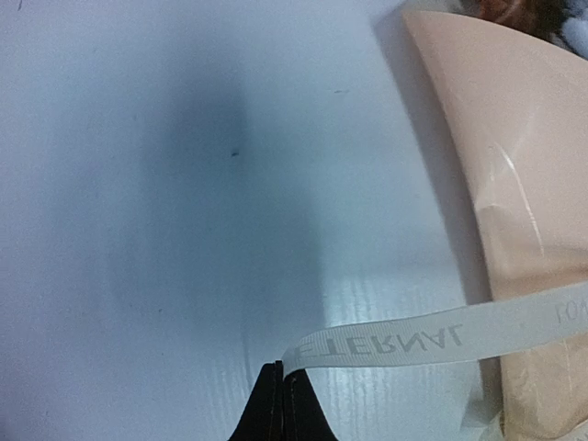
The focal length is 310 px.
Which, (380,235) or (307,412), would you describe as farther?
(380,235)

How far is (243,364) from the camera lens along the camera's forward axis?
5.80 inches

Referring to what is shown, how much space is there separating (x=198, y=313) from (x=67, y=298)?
84 millimetres

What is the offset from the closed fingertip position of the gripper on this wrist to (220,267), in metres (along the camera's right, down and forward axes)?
(-0.033, -0.026, 0.056)

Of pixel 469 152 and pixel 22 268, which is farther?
pixel 22 268

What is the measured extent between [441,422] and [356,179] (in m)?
0.15

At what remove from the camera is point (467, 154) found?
0.12 m

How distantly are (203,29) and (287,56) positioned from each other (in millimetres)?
54

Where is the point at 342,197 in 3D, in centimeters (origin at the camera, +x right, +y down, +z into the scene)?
(2.8, -0.9, 15.2)

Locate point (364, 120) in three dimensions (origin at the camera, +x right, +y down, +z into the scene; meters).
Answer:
(0.041, -0.049, 0.154)

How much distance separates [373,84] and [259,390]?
0.15 metres

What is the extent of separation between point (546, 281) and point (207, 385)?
0.601 feet

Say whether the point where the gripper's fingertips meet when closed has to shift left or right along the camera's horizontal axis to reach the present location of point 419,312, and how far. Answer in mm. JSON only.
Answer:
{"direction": "right", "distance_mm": 70}

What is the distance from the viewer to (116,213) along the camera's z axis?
0.497ft

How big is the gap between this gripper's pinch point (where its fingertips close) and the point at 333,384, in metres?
0.07

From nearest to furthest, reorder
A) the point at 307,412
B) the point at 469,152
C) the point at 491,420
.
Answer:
the point at 307,412
the point at 469,152
the point at 491,420

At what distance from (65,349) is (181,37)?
0.662ft

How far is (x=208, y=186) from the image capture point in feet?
0.50

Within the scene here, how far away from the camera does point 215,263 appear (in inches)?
5.91

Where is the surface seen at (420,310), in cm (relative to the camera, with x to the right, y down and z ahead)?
(7.0, 5.0, 14.9)

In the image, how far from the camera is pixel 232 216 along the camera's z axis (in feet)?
0.50

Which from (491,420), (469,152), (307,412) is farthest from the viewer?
(491,420)

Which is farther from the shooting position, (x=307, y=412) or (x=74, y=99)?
(x=74, y=99)

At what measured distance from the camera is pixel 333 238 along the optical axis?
0.15m

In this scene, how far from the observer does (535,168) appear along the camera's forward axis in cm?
11.2

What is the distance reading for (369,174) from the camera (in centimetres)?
15.3

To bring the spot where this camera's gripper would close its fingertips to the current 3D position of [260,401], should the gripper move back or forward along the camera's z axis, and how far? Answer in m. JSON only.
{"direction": "back", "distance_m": 0.025}
